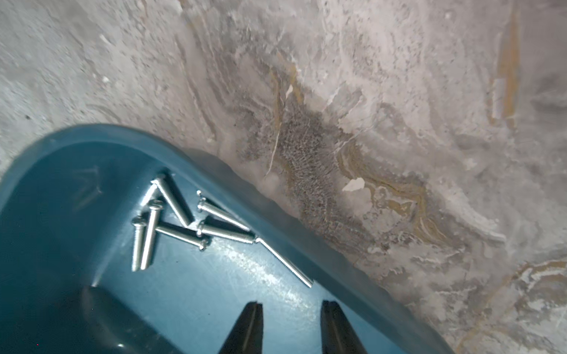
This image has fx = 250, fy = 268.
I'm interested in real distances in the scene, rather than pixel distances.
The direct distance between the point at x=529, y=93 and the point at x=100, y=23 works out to 24.2 cm.
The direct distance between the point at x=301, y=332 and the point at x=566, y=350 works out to 15.6 cm.
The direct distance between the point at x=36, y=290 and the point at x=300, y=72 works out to 17.0 cm.
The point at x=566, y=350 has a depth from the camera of 13.9 cm.
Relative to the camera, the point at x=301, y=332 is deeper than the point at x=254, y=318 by 7.5 cm.
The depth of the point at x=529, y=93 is 12.3 cm.
